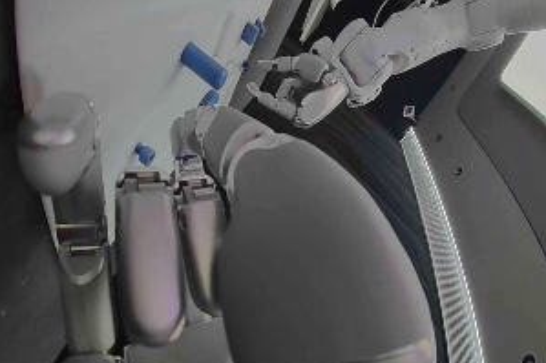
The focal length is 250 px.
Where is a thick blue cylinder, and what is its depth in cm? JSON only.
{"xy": [192, 57], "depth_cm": 17.8}
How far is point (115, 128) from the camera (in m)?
0.16
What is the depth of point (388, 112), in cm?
312.3
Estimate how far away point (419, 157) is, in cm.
256.5
